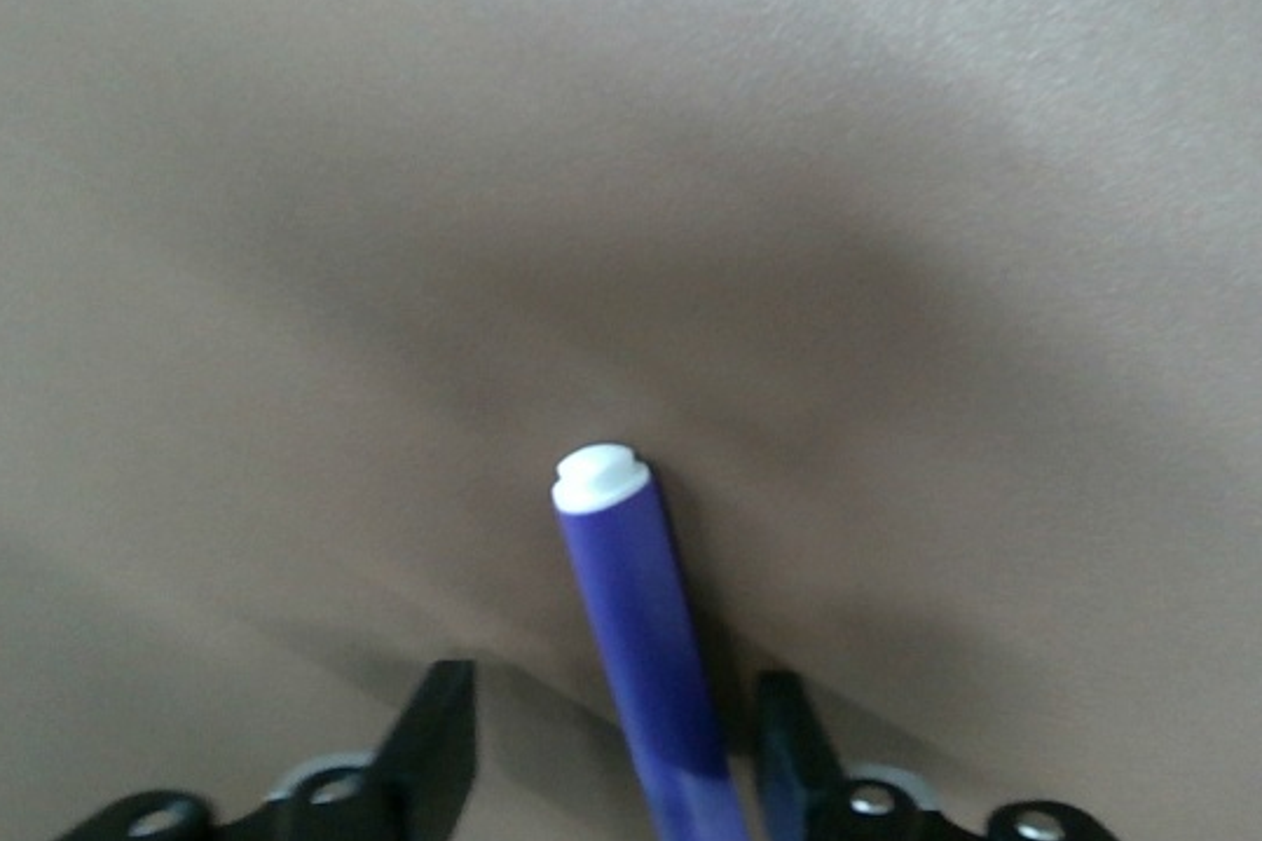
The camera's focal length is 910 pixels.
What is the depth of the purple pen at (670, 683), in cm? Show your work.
Physical size ≈ 1.5 cm
Edge pixels: (614, 699), (707, 673)
Size in the image = √((707 − 614)² + (699 − 673)²) = 97 px
Distance from the camera = focal length × physical size ÷ size in the image = 910 × 1.5 ÷ 97 = 14.1 cm
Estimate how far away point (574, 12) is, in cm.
12.3
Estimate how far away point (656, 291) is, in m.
0.133
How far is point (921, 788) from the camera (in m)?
0.145
